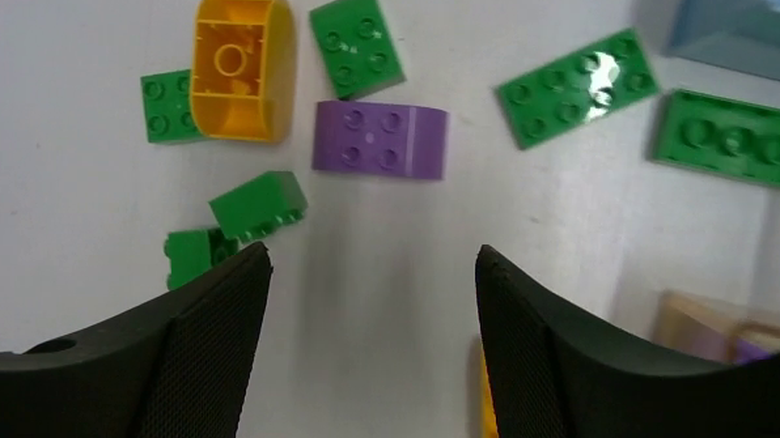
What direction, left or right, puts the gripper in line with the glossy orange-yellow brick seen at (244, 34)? Left
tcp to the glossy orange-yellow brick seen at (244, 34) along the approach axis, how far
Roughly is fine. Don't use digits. Ten centimetres
